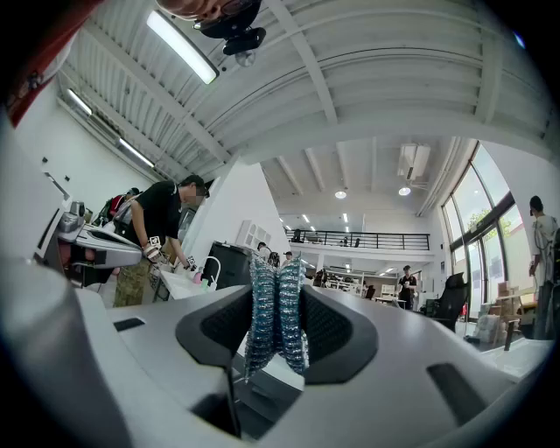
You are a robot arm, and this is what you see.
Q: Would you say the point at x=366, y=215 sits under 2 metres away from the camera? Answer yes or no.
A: No
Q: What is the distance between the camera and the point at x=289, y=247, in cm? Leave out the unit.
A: 498.8
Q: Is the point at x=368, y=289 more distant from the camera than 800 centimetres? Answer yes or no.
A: No
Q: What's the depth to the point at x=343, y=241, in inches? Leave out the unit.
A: 230.3
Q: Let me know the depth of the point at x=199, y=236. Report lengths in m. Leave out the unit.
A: 1.458
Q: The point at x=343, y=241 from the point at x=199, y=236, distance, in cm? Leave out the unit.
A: 594.1
